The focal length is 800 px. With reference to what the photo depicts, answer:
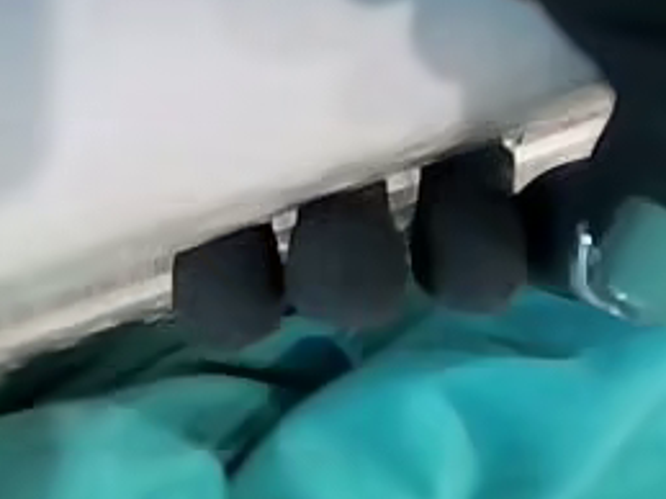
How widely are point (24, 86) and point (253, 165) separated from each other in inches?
0.78

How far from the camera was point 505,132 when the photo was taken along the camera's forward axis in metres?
0.094

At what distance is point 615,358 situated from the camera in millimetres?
142

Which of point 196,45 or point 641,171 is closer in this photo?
point 196,45

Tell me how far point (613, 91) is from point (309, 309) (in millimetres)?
47

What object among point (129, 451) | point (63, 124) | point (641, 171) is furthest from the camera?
point (129, 451)

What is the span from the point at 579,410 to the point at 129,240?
3.68 inches

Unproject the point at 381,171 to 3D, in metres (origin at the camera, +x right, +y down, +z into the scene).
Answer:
(0.005, -0.009, 0.089)

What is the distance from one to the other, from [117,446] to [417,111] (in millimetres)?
87

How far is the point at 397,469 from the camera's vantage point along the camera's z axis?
136mm

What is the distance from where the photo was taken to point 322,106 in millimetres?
70

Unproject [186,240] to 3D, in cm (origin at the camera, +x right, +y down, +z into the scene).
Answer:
(-1.6, -0.1, 8.4)

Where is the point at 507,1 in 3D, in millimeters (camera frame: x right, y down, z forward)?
(16, -23, 74)

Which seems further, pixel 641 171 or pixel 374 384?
pixel 374 384

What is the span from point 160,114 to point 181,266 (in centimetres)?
4.0

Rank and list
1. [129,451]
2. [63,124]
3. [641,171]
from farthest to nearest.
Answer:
[129,451], [641,171], [63,124]

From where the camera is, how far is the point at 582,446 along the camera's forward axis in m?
0.135

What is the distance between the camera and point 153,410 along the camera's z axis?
0.483 ft

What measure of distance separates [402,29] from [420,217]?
4.7cm

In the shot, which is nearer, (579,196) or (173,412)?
(579,196)

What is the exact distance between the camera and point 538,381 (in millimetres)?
139

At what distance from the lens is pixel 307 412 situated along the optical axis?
0.143 meters

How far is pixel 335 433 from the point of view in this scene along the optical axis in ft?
0.457
